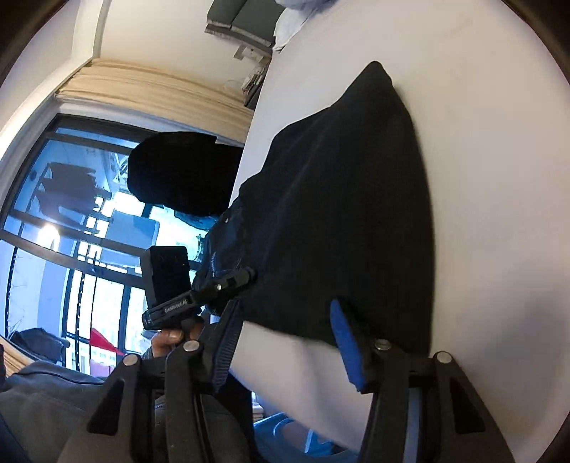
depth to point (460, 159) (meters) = 0.107
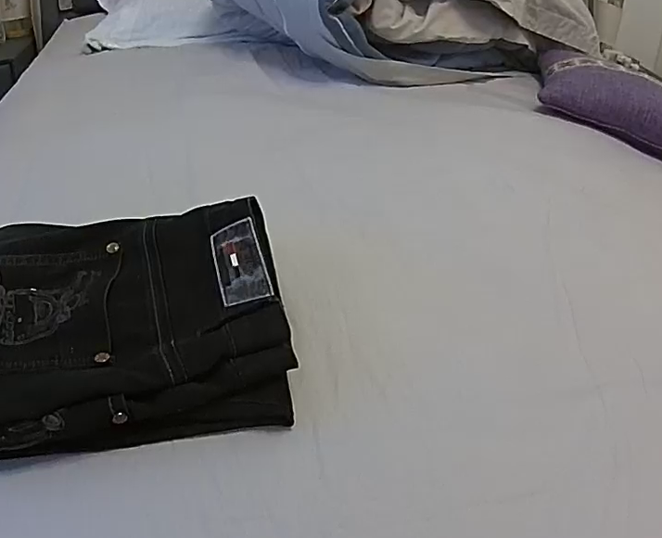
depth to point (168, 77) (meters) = 0.926
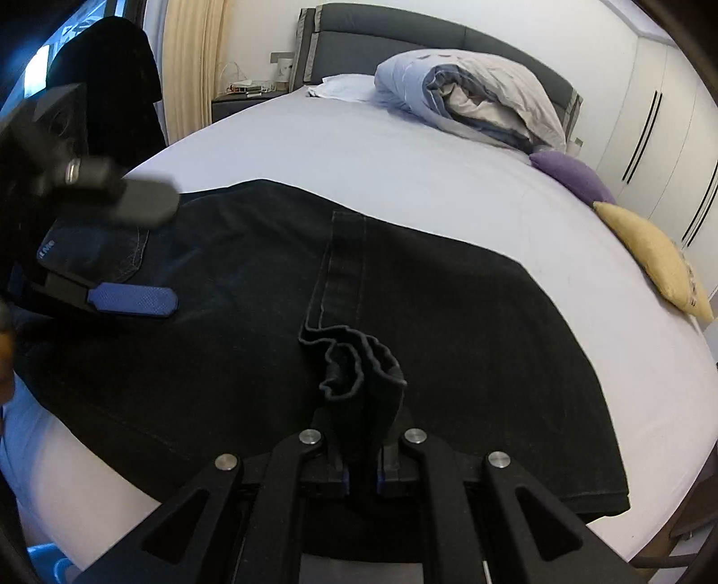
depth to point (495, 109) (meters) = 0.682
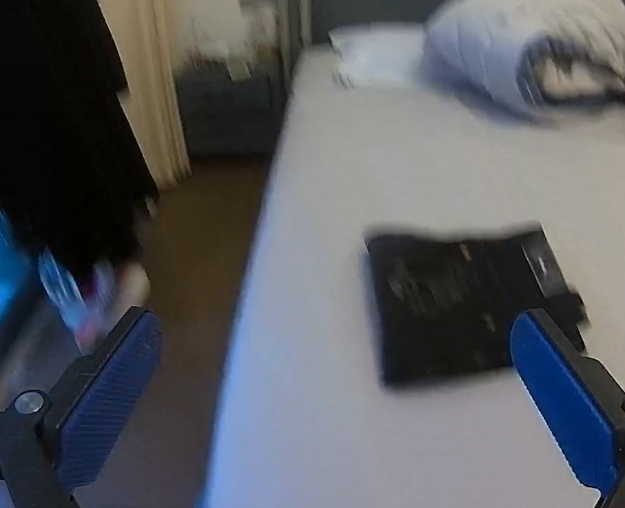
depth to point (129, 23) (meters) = 1.280
